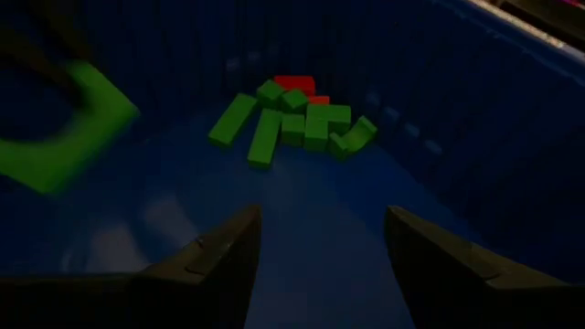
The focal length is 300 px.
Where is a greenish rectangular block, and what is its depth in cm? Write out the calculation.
Position in the image: (293, 120)
Opposite edges: (292, 145), (294, 114)
Apparent span = √((294 − 292)² + (145 − 114)²) = 31 px
Actual span ≈ 4.1 cm
Distance from the camera = focal length × actual span ÷ apparent span = 300 × 4.1 ÷ 31 = 39.7 cm
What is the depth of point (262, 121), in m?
0.399
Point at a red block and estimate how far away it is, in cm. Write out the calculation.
Position in the image: (291, 82)
Opposite edges: (281, 85), (314, 85)
Apparent span = 314 − 281 = 33 px
Actual span ≈ 5.0 cm
Distance from the camera = focal length × actual span ÷ apparent span = 300 × 5.0 ÷ 33 = 45.5 cm
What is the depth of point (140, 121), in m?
0.361
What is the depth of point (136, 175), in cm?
34.9
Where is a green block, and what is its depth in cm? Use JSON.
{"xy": [226, 129], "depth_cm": 38.5}
